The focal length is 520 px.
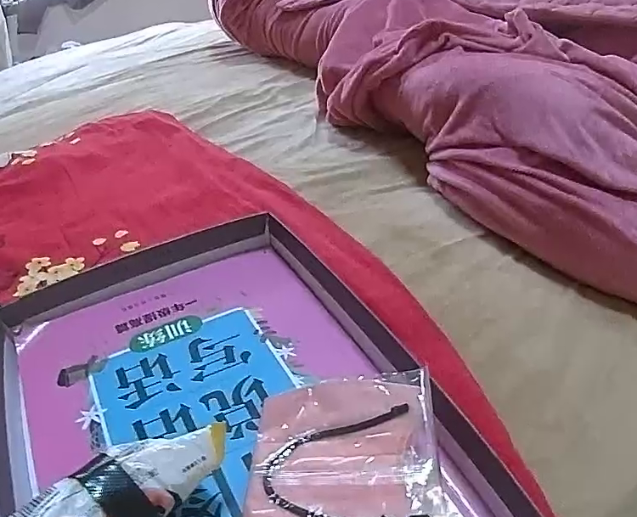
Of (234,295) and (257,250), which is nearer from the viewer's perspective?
(234,295)

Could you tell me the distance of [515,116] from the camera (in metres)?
0.41

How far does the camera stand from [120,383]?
0.986 ft

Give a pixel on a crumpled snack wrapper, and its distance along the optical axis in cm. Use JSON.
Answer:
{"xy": [126, 499], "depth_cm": 18.9}

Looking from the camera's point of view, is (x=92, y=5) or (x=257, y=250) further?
(x=92, y=5)

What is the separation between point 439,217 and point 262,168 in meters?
0.22

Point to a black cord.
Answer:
(272,477)

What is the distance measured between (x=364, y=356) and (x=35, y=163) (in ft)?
1.73

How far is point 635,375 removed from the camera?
0.31 m

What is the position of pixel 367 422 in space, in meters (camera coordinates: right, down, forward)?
(0.024, 0.077, 0.239)

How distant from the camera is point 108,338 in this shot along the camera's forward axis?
0.33 m

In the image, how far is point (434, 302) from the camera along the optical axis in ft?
1.20

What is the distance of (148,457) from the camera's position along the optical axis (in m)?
0.21

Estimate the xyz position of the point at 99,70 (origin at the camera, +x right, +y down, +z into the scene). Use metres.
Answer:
(-0.516, -0.500, 1.171)

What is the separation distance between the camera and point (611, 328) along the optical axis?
350 mm

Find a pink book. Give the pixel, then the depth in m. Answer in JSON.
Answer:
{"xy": [118, 372], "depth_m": 0.308}

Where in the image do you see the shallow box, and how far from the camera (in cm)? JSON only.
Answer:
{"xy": [526, 516], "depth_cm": 20.0}

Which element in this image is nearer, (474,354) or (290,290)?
(474,354)

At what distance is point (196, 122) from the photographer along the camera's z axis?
72.7 cm

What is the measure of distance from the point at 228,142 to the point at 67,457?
485mm

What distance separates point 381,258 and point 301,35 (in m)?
0.62
